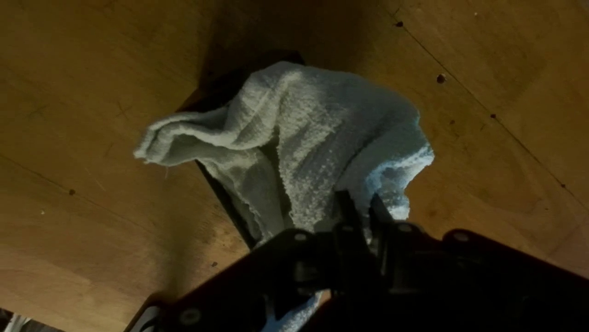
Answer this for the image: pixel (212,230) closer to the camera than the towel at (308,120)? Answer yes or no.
No.

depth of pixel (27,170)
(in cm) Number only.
30.1

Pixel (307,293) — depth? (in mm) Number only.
123

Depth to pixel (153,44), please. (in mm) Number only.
286

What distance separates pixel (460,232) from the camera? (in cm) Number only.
12.3

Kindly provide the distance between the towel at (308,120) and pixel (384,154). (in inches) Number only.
1.8

